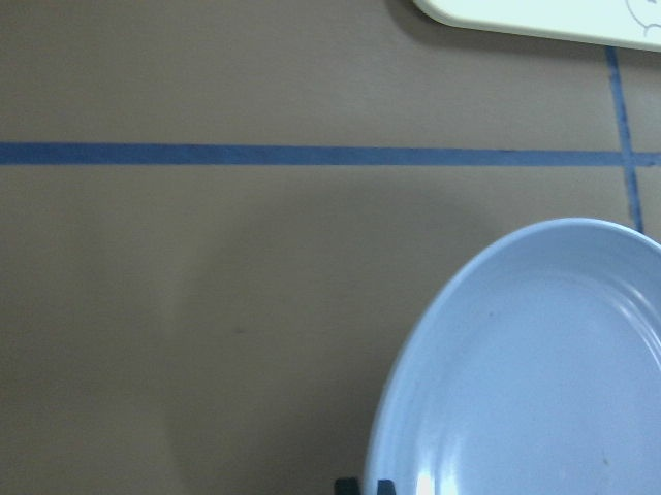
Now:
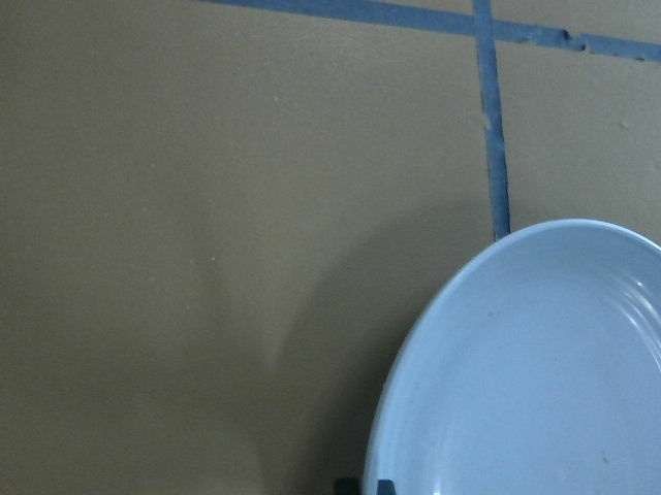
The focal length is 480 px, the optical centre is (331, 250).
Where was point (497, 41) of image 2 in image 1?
[636, 167]
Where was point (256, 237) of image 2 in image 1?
hidden
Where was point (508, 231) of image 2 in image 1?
hidden
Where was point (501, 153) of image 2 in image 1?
hidden
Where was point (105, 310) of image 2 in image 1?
hidden
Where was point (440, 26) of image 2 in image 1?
[601, 162]
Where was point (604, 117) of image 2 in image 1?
out of view
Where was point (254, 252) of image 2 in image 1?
hidden
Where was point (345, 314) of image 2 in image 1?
hidden
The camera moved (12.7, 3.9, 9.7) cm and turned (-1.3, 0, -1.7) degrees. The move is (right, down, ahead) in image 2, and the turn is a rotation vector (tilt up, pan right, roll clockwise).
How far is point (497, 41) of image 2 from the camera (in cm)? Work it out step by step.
Match in image 1: (636, 167)
Lens distortion: small
Corrected for the turn = (636, 167) rotated by (1.3, 0, 1.7) degrees = (640, 165)
Disparity in x = 640 - 497 = 143 px
Pixels from centre = 640 - 331 = 309 px
Depth = (focal length * move right - pixels from centre * move ahead) / disparity = (480 * 12.7 - 309 * 9.7) / 143 = (6096 - 2997.3) / 143 = 3098.7 / 143 = 21.7 cm
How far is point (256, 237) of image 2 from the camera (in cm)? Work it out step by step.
Match in image 1: hidden, so can't triangulate
Depth ≈ 17.3 cm
